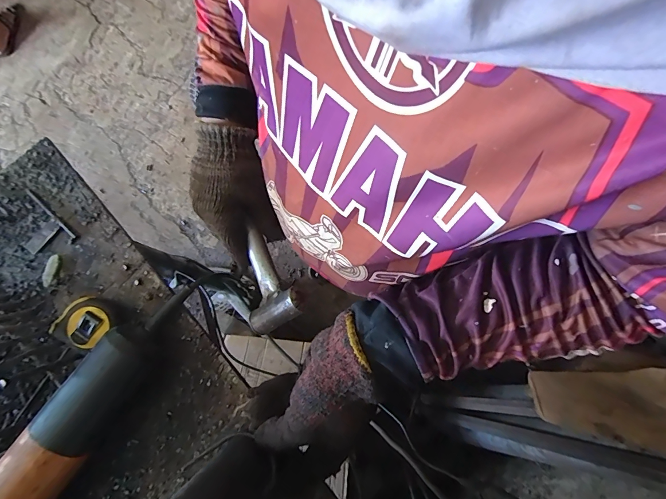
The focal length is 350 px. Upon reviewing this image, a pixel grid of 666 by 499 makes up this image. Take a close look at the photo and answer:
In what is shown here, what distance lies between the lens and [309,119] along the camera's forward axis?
0.241 meters

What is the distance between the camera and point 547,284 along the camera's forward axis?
24.9cm

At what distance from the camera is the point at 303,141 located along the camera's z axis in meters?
0.257

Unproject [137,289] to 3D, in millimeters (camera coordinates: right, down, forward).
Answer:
(-213, 44, 386)

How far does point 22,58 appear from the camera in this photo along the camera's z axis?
58.79 inches

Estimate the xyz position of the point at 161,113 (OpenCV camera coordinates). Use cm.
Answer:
(-70.8, -56.6, 146.6)

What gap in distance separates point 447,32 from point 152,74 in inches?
68.87

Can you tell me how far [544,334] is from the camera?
24.7cm

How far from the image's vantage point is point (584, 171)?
15.0cm

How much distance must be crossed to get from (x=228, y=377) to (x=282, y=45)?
31.0 cm

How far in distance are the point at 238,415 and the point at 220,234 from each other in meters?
0.190

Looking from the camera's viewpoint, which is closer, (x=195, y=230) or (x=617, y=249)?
(x=617, y=249)

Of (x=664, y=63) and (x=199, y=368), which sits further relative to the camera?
(x=199, y=368)

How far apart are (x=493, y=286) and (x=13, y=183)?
0.522 m

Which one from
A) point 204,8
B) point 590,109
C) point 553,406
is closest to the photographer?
point 590,109

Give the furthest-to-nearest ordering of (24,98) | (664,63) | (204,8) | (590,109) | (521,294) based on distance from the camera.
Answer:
(24,98), (204,8), (521,294), (590,109), (664,63)

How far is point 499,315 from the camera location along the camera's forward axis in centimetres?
25.3

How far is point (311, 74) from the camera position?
0.709ft

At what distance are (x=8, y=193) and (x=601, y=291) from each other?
0.587 m

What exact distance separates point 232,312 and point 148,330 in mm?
860

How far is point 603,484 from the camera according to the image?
0.690 meters

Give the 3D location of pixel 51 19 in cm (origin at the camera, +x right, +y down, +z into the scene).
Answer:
(-123.3, -100.9, 155.4)

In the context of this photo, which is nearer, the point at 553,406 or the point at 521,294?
the point at 521,294
